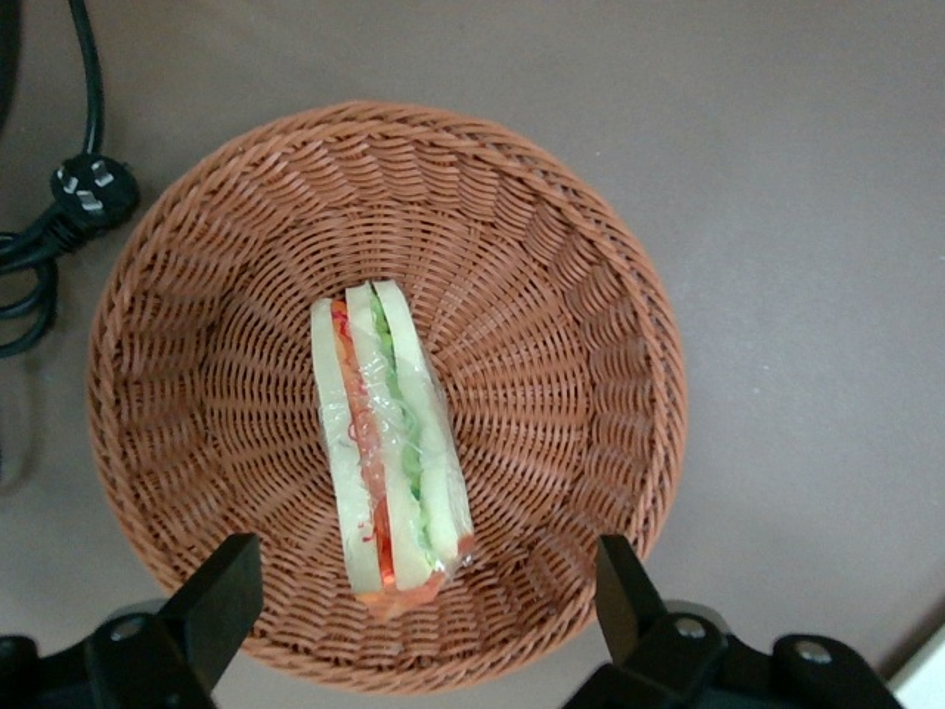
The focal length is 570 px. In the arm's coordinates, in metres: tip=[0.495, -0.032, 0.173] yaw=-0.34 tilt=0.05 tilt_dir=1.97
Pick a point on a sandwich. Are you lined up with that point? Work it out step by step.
Sandwich: pixel (389, 452)
Going straight down, the gripper lands at: (452, 467)
Error right in the picture: about -0.026 m
Error up in the picture: about 0.007 m
Picture right, in the arm's axes = (cos(yaw), sin(yaw)) = (cos(-0.34), sin(-0.34)) = (0.943, -0.333)
Picture up, in the arm's axes = (-sin(yaw), cos(yaw)) = (0.333, 0.943)
Move = error right * picture right + error up * picture up = -0.026 * (0.943, -0.333) + 0.007 * (0.333, 0.943) = (-0.022, 0.015) m
New position = tip + move = (0.495, -0.032) + (-0.022, 0.015) = (0.473, -0.017) m
Length of the move = sqrt((-0.022)^2 + 0.015^2) = 0.027 m
Lined up (within 0.02 m)? 0.027 >= 0.02, so no
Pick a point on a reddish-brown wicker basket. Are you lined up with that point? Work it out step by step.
Reddish-brown wicker basket: pixel (578, 310)
Going straight down, the gripper lands at: (452, 467)
Error right in the picture: about 0.062 m
Error up in the picture: about 0.060 m
Picture right, in the arm's axes = (cos(yaw), sin(yaw)) = (cos(-0.34), sin(-0.34)) = (0.943, -0.333)
Picture up, in the arm's axes = (-sin(yaw), cos(yaw)) = (0.333, 0.943)
Move = error right * picture right + error up * picture up = 0.062 * (0.943, -0.333) + 0.060 * (0.333, 0.943) = (0.078, 0.036) m
New position = tip + move = (0.495, -0.032) + (0.078, 0.036) = (0.573, 0.004) m
Length of the move = sqrt(0.078^2 + 0.036^2) = 0.086 m
Lined up (within 0.02 m)? 0.086 >= 0.02, so no
